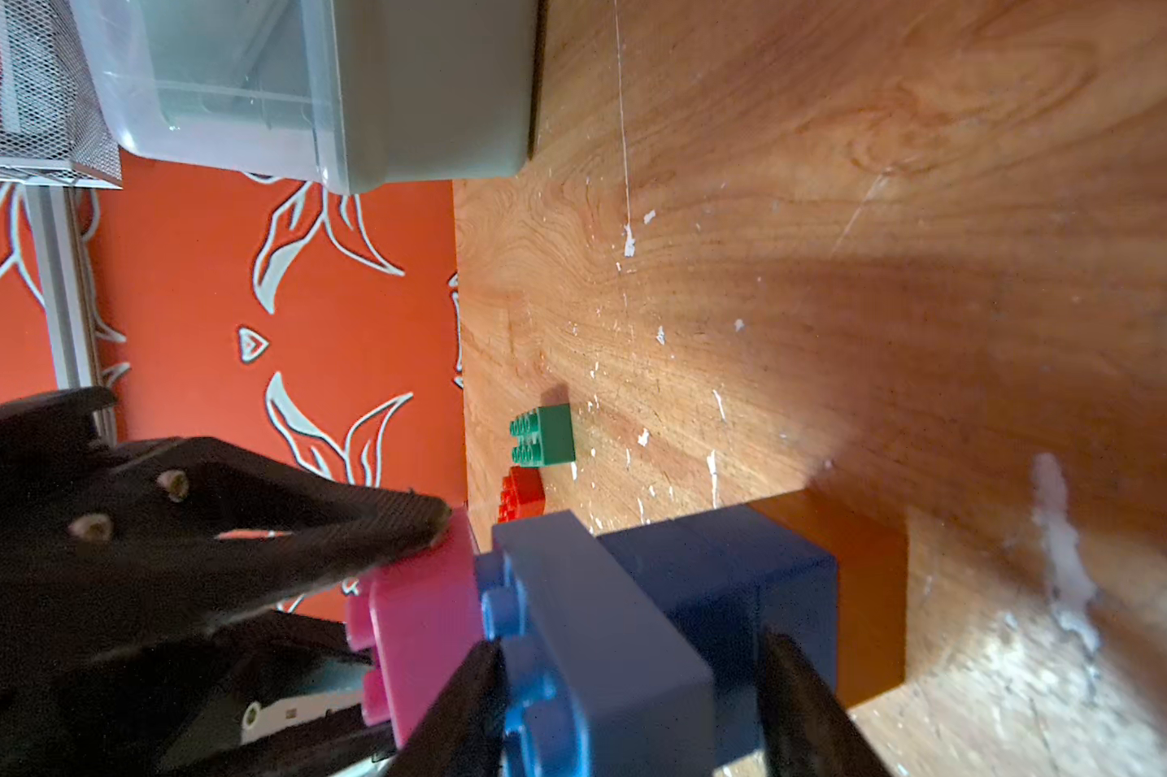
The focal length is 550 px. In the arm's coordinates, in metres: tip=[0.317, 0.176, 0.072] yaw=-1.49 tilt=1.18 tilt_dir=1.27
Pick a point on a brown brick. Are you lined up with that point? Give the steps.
Brown brick: pixel (869, 598)
Where the gripper would land if lowered vertically: (826, 610)
Offset right in the picture ≈ 0.004 m
Offset up in the picture ≈ 0.004 m
Picture right, in the arm's axes = (cos(yaw), sin(yaw)) = (cos(-1.49), sin(-1.49)) = (0.081, -0.997)
Picture up, in the arm's axes = (-sin(yaw), cos(yaw)) = (0.997, 0.081)
Move = offset right × picture right + offset up × picture up = 0.004 × (0.081, -0.997) + 0.004 × (0.997, 0.081) = (0.004, -0.004) m
Target = tip + move = (0.317, 0.176) + (0.004, -0.004) = (0.321, 0.172) m
Length of the move = √(0.004² + (-0.004)²) = 0.006 m
Lined up (within 0.02 m)? 0.006 < 0.02, so yes
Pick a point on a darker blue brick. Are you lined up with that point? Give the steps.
Darker blue brick: pixel (720, 581)
Where the gripper would land if lowered vertically: (826, 610)
Offset right in the picture ≈ 0.001 m
Offset up in the picture ≈ 0.012 m
Picture right, in the arm's axes = (cos(yaw), sin(yaw)) = (cos(-1.49), sin(-1.49)) = (0.081, -0.997)
Picture up, in the arm's axes = (-sin(yaw), cos(yaw)) = (0.997, 0.081)
Move = offset right × picture right + offset up × picture up = 0.001 × (0.081, -0.997) + 0.012 × (0.997, 0.081) = (0.012, 0.000) m
Target = tip + move = (0.317, 0.176) + (0.012, 0.000) = (0.329, 0.176) m
Length of the move = √(0.012² + 0.000²) = 0.012 m
Lined up (within 0.02 m)? 0.012 < 0.02, so yes
